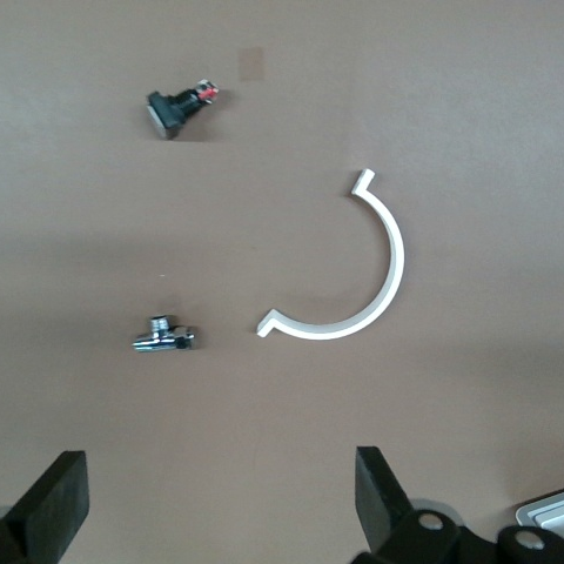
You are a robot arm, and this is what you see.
the plug @ [176, 108] vert. offset from the gripper axis, wrist cam: up 200 millimeters
hand lateral shift for the clip @ [396, 261]: right 150 millimeters
Cam-frame gripper up/down to face the clip @ [396, 261]: up
end effector to the clip @ [396, 261] axial: 287 millimeters
